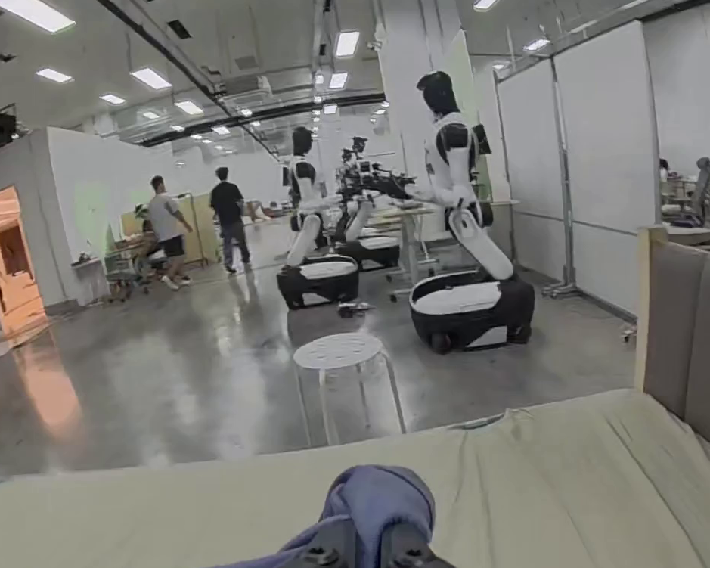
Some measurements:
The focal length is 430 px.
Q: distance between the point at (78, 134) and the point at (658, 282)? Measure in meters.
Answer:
8.4 m
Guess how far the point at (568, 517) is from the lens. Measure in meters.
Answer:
0.5 m
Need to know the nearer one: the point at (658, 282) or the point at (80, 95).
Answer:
The point at (658, 282)
